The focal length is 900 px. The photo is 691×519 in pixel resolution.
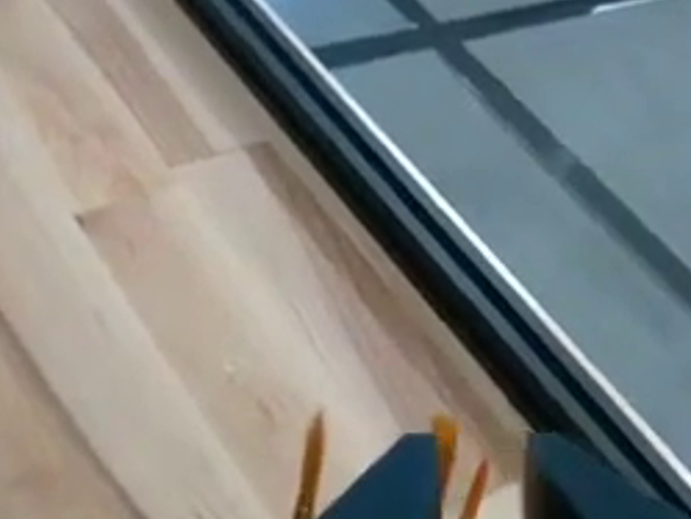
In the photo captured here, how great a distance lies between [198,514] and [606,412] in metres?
0.138

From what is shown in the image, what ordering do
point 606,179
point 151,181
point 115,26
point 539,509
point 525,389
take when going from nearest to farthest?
point 539,509, point 525,389, point 151,181, point 115,26, point 606,179

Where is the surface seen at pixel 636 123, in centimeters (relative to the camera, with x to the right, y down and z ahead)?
(64.2, -29.8, 196.5)

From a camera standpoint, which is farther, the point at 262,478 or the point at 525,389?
the point at 525,389

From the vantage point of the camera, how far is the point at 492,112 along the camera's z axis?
187.2 cm

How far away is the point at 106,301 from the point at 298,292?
66mm

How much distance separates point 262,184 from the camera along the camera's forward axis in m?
0.362

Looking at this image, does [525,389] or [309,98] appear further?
[309,98]

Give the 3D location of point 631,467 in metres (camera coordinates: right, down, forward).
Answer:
(0.094, 0.069, 0.287)

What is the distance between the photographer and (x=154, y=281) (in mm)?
320

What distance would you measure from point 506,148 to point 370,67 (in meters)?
0.326

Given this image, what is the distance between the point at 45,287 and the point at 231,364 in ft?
0.220

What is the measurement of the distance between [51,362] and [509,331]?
0.501 feet

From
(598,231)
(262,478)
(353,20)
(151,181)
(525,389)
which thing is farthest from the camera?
(353,20)

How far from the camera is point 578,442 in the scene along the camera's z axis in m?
0.298

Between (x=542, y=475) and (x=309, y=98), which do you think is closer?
(x=542, y=475)

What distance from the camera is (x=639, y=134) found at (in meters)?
1.944

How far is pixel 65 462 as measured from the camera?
26.9cm

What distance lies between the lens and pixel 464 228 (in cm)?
34.8

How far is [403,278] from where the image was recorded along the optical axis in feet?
1.131

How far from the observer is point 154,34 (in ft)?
1.343

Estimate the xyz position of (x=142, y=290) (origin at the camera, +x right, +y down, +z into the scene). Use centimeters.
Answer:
(-6.9, 1.1, 31.6)

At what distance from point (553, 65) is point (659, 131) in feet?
0.917
